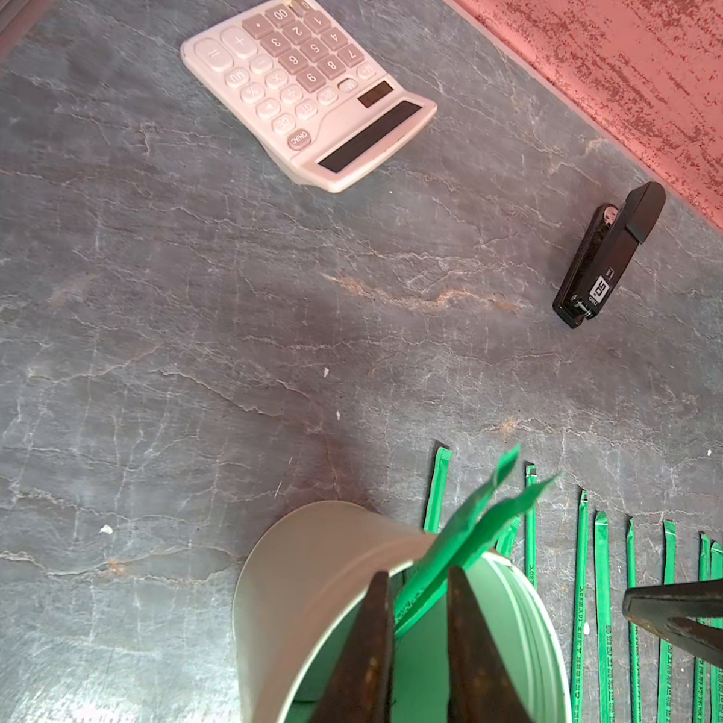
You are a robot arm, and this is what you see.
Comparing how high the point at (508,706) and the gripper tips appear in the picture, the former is lower.
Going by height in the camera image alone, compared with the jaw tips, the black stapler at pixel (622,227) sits higher.
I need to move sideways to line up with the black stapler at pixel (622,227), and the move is 18.9 centimeters right.
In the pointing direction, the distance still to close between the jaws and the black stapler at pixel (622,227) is 32.7 centimeters.
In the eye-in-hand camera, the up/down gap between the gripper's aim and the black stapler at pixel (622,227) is 1.9 centimeters up.
